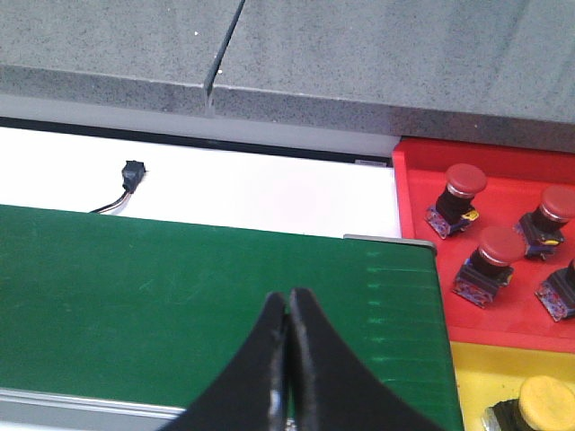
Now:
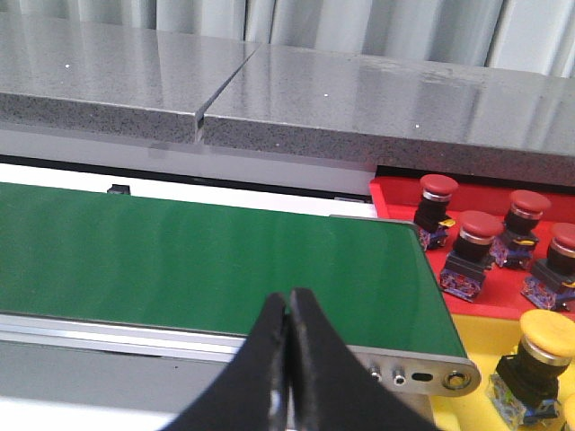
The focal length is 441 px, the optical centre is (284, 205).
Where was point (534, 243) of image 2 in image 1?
[558, 243]
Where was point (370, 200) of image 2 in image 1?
[392, 166]
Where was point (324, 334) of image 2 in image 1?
on the gripper
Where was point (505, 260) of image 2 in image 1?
[525, 253]
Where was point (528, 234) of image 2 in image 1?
[554, 233]
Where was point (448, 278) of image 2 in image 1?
[462, 285]
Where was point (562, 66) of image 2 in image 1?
out of view
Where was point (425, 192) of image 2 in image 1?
[449, 186]
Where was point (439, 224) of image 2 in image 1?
[462, 216]
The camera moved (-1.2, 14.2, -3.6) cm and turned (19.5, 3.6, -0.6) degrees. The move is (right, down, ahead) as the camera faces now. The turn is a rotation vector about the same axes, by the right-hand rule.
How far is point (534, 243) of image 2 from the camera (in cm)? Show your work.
In image 1: (558, 243)
Lens distortion: small
Corrected for the turn = (558, 243) rotated by (-19.5, -3.6, 0.6) degrees = (543, 404)
Parallax in y = 404 - 243 = 161 px
Pixels from centre = 404 - 205 = 199 px
Depth = (focal length * move down - pixels from centre * move ahead) / parallax = (441 * 14.2 - 199 * (-3.6)) / 161 = (6262.2 - (-716.4)) / 161 = 6978.6 / 161 = 43.3 cm
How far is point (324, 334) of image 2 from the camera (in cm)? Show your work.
In image 1: it moves with the camera, so can't triangulate
Depth ~ 8.8 cm
